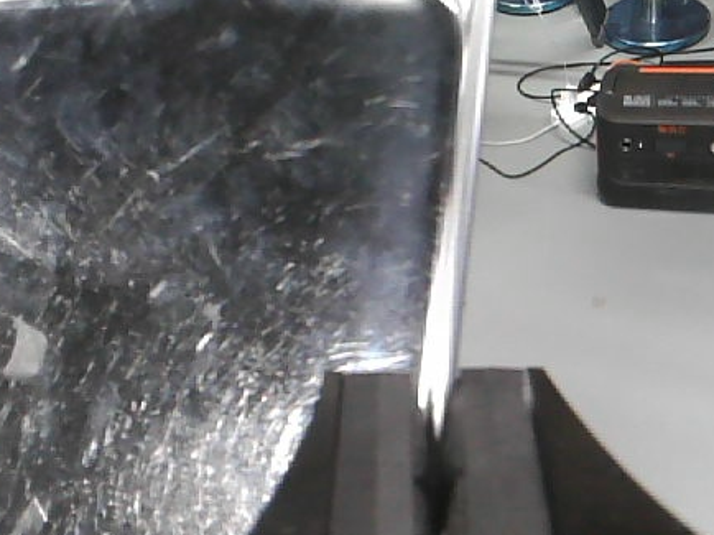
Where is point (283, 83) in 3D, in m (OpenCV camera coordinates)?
(-0.017, -0.042, 0.186)

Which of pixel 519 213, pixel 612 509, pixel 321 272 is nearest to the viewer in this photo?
pixel 612 509

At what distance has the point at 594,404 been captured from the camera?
1305mm

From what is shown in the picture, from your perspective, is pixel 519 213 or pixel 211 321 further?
pixel 519 213

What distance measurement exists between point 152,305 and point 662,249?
53.30 inches

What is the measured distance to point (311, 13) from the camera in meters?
0.187

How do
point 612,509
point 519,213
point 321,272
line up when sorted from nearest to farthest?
point 612,509, point 321,272, point 519,213

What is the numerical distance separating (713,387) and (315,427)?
1.241 metres

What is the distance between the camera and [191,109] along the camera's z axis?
19.1 centimetres

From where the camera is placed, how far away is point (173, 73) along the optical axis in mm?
195

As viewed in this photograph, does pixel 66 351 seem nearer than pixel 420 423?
No

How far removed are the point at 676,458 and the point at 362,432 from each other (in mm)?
1173

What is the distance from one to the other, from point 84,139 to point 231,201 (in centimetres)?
4.3

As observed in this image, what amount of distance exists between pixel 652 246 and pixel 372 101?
4.366 feet

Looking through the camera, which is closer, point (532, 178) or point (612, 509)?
point (612, 509)

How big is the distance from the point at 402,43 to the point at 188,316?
76 millimetres

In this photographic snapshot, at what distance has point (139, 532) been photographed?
167 millimetres

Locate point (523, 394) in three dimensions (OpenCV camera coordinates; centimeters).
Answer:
(2.3, 1.7, 11.3)

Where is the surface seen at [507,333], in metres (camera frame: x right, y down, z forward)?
(0.269, 0.118, 1.450)

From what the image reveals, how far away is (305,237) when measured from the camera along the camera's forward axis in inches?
6.87

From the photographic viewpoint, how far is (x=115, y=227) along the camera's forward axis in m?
0.188

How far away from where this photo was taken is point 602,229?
1.456m

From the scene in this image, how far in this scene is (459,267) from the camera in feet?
0.581
